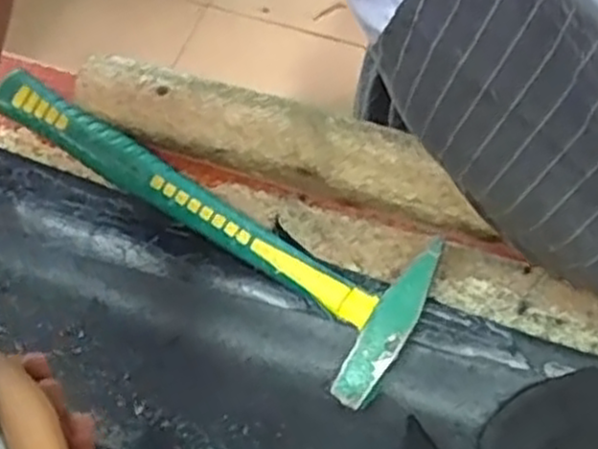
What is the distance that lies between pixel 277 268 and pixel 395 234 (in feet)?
0.25

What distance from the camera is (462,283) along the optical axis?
43.8cm

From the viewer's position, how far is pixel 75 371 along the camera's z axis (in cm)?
44.1

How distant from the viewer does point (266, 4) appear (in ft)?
6.31

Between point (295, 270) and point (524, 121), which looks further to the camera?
point (295, 270)

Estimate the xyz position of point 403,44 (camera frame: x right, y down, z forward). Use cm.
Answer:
(3.9, -6.7, 28.6)

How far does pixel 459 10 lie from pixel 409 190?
0.620ft

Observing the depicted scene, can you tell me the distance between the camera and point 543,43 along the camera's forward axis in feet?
0.78

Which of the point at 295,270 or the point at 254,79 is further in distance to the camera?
the point at 254,79

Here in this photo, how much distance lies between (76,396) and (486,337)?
23.3cm

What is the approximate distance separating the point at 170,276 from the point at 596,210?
26.0cm

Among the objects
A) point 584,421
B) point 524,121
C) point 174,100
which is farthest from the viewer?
point 174,100

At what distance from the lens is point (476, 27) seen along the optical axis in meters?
0.25

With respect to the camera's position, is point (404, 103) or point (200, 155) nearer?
point (404, 103)

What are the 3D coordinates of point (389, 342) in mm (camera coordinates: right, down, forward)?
(48, 62, 402)

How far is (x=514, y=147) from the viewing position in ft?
0.91

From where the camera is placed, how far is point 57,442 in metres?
0.26

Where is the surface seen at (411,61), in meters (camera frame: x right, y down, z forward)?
(0.042, -0.061, 0.289)

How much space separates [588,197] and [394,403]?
0.20 meters

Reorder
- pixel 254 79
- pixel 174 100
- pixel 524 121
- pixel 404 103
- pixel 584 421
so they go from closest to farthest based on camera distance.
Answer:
pixel 524 121
pixel 404 103
pixel 584 421
pixel 174 100
pixel 254 79

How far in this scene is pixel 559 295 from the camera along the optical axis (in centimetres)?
43.1

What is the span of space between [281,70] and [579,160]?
1.53 metres

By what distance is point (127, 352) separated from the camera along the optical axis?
44.1 cm
